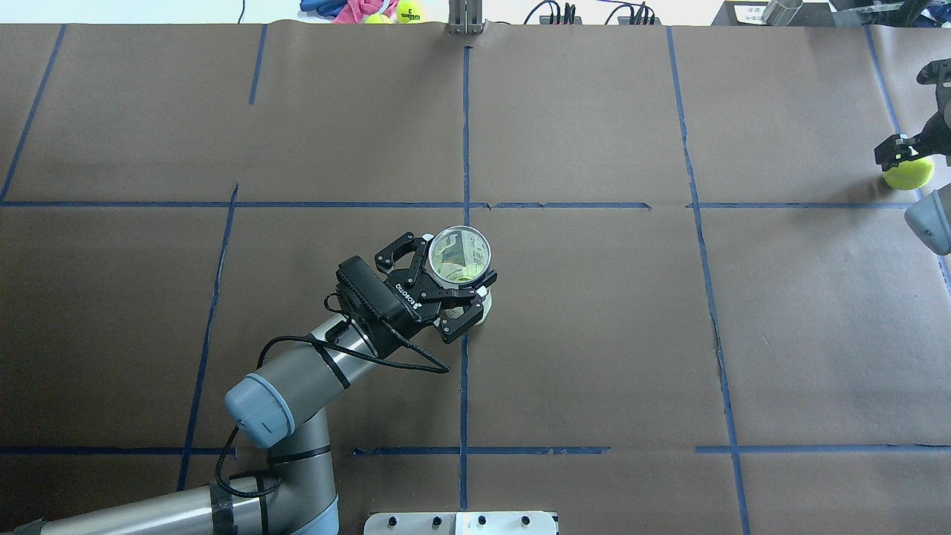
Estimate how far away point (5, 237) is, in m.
0.862
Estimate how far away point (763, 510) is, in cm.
73.1
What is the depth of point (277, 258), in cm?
86.0
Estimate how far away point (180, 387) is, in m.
0.788
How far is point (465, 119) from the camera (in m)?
0.962
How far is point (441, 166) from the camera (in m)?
0.929
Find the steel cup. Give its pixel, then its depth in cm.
(777, 13), 107.8 cm
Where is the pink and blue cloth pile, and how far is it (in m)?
(342, 11), 1.162 m
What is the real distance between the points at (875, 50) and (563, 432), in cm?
97.7
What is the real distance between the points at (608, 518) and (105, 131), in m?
1.066
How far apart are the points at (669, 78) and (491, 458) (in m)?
0.768
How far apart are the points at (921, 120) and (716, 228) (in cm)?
47.5
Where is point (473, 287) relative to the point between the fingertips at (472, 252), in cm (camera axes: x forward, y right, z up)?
-3.8, 0.2, -4.4
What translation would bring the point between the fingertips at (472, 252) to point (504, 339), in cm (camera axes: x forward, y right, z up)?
15.3, 4.9, -13.3
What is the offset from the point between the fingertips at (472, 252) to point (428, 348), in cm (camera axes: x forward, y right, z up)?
14.9, -7.0, -14.7
